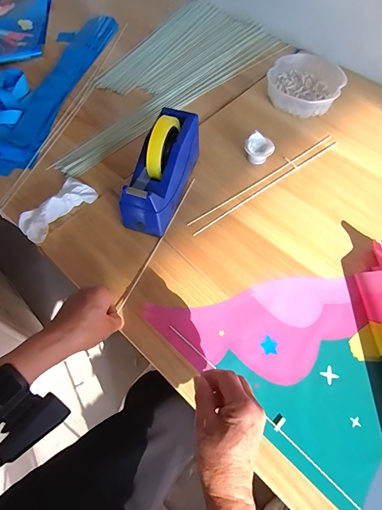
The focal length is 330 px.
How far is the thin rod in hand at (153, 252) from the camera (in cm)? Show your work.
Opposite edges: (194, 178), (117, 310)
Physical span ≈ 25.4 cm
Apparent span = √((194 - 117)² + (310 - 178)²) = 153 px
Depth = focal length × physical span / apparent span = 330 × 25.4 / 153 = 54.8 cm
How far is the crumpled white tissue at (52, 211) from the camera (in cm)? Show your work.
Opposite edges: (24, 234), (87, 185)
Physical span ≈ 13.6 cm
Apparent span = √((87 - 24)² + (234 - 185)²) = 80 px
Depth = focal length × physical span / apparent span = 330 × 13.6 / 80 = 56.1 cm
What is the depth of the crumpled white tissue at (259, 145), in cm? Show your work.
Opposite edges: (269, 139), (249, 161)
Physical span ≈ 5.7 cm
Apparent span = √((269 - 249)² + (161 - 139)²) = 30 px
Depth = focal length × physical span / apparent span = 330 × 5.7 / 30 = 62.7 cm
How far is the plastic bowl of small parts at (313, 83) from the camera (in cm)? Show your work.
Opposite edges: (267, 82), (347, 82)
Physical span ≈ 17.2 cm
Apparent span = 347 - 267 = 80 px
Depth = focal length × physical span / apparent span = 330 × 17.2 / 80 = 71.0 cm
